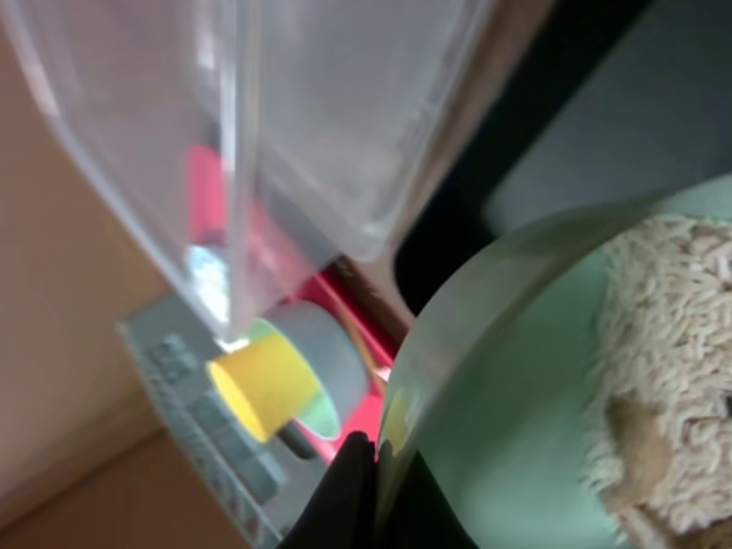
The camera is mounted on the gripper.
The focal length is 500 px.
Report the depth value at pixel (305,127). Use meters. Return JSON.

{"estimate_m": 0.280}

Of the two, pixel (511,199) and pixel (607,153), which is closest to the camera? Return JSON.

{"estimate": "pixel (607,153)"}

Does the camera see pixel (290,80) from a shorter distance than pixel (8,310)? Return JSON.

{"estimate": true}

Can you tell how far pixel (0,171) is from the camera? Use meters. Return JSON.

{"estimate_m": 0.568}

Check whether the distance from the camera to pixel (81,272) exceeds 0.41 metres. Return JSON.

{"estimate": true}

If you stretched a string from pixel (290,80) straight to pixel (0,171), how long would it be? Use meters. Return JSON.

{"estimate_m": 0.480}

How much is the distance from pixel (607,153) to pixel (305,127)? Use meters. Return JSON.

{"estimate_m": 0.171}

